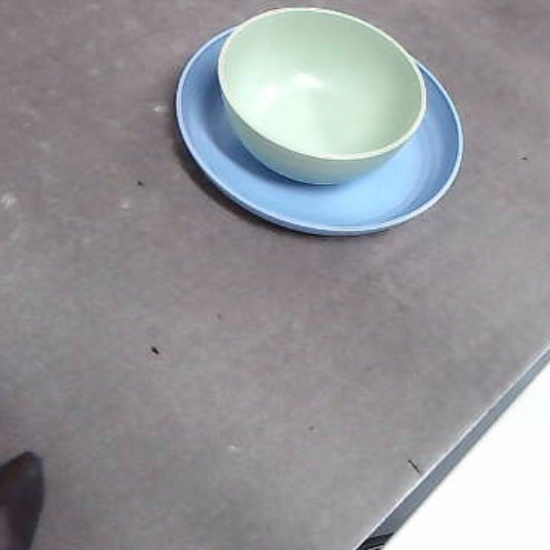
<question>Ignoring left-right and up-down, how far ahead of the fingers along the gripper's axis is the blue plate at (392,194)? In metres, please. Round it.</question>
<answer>0.37 m</answer>
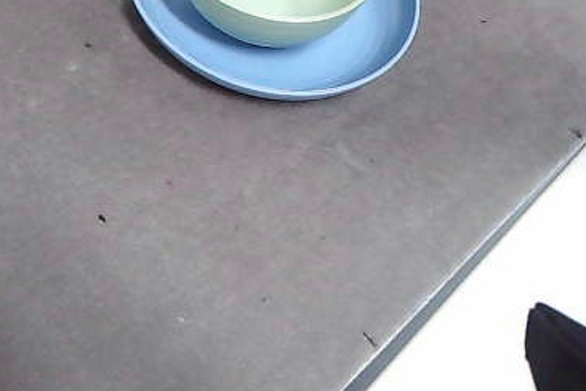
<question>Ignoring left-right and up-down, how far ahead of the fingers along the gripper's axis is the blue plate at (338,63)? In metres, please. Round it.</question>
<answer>0.37 m</answer>
